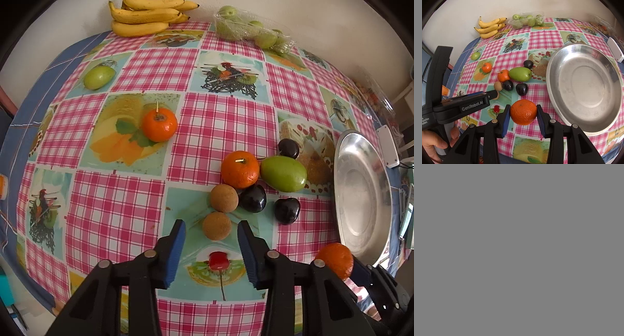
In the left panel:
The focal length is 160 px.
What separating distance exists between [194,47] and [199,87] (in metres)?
0.12

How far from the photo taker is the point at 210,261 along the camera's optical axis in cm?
13.7

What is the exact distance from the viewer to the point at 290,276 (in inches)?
2.20

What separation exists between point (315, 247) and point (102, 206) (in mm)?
247

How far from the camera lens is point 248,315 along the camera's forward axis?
123 mm

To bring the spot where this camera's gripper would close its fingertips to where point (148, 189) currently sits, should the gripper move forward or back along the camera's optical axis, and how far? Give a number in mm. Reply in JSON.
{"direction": "forward", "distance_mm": 19}

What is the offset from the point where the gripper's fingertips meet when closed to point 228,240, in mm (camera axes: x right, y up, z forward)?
(18, -21, 14)

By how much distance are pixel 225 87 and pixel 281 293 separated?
8.96 inches

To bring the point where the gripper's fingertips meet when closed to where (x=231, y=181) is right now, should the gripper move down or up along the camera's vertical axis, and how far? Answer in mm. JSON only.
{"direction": "up", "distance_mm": 36}

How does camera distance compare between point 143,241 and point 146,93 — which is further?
point 146,93

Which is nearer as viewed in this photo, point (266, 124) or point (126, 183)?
point (126, 183)

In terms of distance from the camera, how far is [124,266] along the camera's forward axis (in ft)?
0.22

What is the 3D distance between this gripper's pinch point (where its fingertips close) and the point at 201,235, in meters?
0.02

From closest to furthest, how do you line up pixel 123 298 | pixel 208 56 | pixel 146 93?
pixel 123 298 → pixel 146 93 → pixel 208 56

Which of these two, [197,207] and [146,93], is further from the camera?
[146,93]

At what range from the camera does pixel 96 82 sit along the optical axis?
0.512 ft

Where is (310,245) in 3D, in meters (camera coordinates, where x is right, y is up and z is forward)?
(0.120, -0.076, 0.151)

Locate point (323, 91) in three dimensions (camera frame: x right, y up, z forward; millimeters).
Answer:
(232, 186, 224)

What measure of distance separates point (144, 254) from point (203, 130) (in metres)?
0.14

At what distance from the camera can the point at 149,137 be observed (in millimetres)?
146

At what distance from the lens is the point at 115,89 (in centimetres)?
17.6

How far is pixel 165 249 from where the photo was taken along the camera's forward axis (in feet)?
0.27

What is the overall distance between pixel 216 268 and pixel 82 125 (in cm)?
24.5

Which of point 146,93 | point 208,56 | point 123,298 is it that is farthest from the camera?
point 208,56

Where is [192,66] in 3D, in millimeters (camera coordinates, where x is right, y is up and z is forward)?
(-27, 179, 197)

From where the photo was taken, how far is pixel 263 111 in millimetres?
186

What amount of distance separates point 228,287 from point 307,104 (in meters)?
0.29
